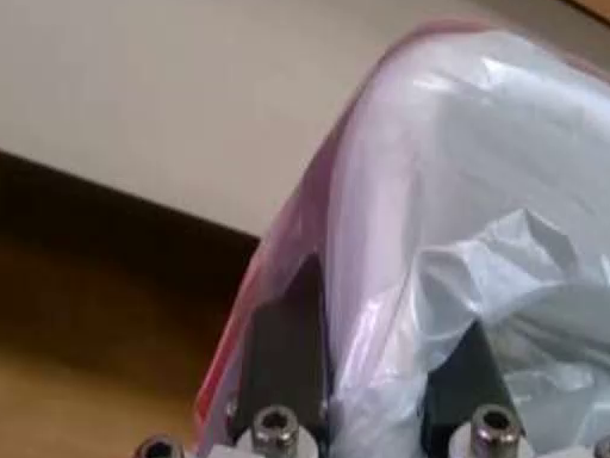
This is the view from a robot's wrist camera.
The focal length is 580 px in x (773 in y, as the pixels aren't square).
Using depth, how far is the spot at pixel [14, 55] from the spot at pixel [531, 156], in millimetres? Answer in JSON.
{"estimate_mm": 248}
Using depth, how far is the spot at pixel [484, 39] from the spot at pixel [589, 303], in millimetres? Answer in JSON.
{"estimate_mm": 50}
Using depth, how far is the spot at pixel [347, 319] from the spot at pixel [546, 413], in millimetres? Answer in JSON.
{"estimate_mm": 58}
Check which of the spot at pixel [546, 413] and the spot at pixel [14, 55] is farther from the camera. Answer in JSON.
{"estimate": "spot at pixel [14, 55]"}
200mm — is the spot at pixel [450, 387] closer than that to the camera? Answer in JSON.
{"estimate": true}
